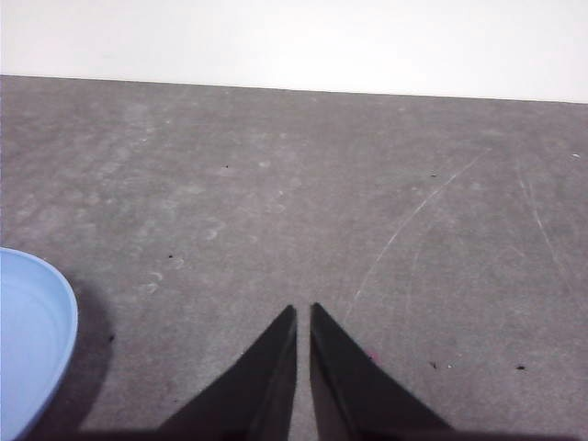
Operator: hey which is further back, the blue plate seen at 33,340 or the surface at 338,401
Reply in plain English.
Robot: The farther one is the blue plate seen at 33,340.
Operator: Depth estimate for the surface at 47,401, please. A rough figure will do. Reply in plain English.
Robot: Roughly 8 inches from the viewpoint.
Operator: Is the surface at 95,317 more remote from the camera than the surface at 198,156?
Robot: No
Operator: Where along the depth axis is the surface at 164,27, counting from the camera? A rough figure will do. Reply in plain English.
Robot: It's 26 inches away.
